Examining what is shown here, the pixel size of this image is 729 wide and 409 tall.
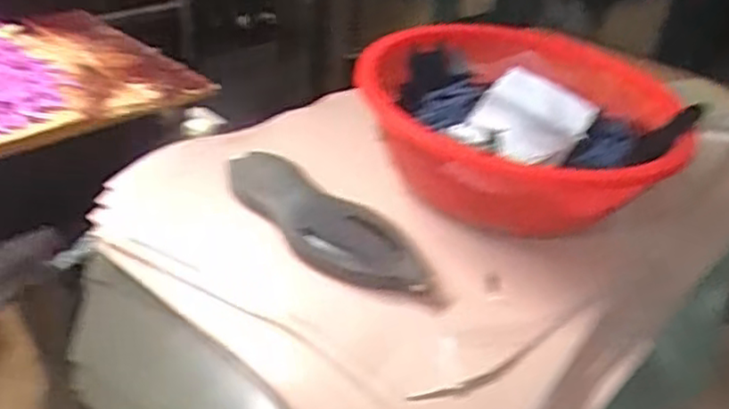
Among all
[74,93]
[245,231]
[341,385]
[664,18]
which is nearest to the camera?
[341,385]

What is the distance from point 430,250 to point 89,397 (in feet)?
1.638

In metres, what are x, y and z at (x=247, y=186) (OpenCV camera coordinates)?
(-0.143, -0.022, 0.836)

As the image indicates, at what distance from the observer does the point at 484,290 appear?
754mm

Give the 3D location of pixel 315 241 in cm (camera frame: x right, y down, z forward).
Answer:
(-5.6, 4.2, 78.0)

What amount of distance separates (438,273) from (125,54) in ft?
2.452

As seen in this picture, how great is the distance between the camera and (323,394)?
66.6 cm

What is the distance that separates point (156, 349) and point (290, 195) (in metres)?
0.260

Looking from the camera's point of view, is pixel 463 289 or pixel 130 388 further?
pixel 130 388

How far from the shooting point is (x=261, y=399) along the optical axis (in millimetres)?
718

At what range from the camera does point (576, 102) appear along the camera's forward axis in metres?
0.799

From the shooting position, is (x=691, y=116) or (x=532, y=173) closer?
(x=532, y=173)

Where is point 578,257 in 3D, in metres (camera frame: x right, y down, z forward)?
(0.255, 0.064, 0.833)

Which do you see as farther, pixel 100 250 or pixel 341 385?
pixel 100 250

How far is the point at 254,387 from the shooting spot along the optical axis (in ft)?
2.349

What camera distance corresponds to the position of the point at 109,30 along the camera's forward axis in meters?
1.326

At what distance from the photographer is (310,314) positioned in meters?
0.719

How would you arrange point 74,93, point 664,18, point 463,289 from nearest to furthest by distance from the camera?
point 463,289 < point 74,93 < point 664,18

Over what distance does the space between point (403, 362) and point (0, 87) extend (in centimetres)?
73.1

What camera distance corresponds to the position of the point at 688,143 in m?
0.771

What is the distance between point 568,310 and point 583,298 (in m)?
0.031

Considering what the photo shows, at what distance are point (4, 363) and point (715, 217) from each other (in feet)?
3.641

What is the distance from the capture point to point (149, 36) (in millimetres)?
1489
